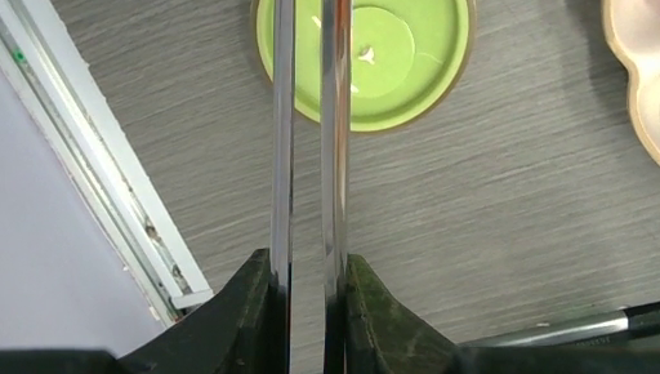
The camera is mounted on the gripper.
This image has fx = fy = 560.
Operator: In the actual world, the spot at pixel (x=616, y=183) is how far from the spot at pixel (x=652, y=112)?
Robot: 6.5 cm.
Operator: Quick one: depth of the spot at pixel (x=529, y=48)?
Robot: 29.1 cm.
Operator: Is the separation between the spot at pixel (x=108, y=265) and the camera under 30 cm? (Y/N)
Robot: N.
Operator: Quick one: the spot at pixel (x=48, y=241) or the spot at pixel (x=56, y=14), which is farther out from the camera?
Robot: The spot at pixel (x=48, y=241).
